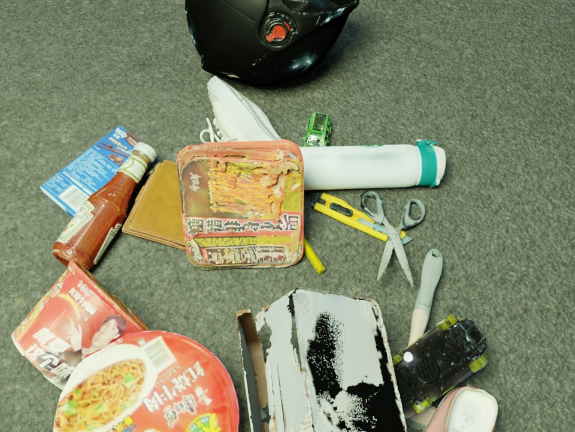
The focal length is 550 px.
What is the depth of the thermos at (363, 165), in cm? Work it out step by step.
Edges: (304, 167), (446, 162)
Actual size across the view ~ 21.3 cm
Apparent size = sqrt((446 - 304)**2 + (167 - 162)**2) = 142 px
Distance from the camera = focal length * actual size / apparent size = 550 * 21.3 / 142 = 82.5 cm
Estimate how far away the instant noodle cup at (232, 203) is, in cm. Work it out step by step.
Edges: (239, 141), (239, 267)
Actual size across the view ~ 17.1 cm
Apparent size = 267 - 141 = 126 px
Distance from the camera = focal length * actual size / apparent size = 550 * 17.1 / 126 = 74.6 cm
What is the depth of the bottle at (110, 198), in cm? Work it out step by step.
Edges: (150, 146), (65, 265)
Actual size across the view ~ 20.9 cm
Apparent size = sqrt((150 - 65)**2 + (265 - 146)**2) = 146 px
Distance from the camera = focal length * actual size / apparent size = 550 * 20.9 / 146 = 78.7 cm
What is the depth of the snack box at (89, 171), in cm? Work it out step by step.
Edges: (55, 203), (128, 131)
Actual size across the view ~ 15.7 cm
Apparent size = sqrt((128 - 55)**2 + (203 - 131)**2) = 103 px
Distance from the camera = focal length * actual size / apparent size = 550 * 15.7 / 103 = 83.8 cm
